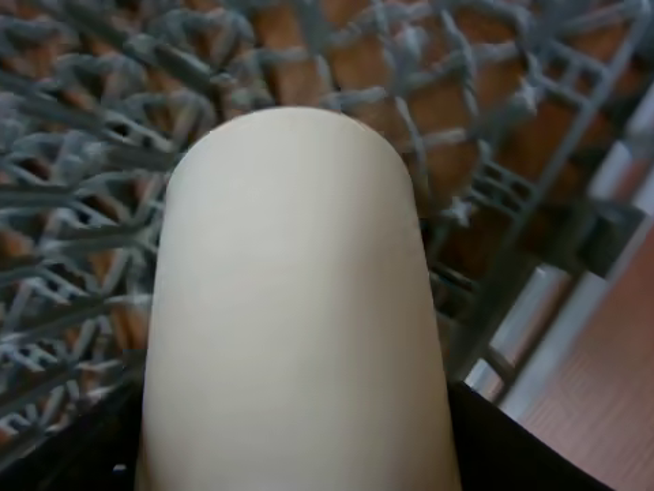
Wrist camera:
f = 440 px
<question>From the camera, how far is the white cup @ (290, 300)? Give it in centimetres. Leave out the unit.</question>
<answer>7.7</answer>
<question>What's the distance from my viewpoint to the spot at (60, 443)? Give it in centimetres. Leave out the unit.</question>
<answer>6.2</answer>
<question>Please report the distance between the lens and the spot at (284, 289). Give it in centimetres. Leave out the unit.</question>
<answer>7.8</answer>
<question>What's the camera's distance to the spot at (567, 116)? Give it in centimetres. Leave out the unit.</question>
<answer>25.6</answer>
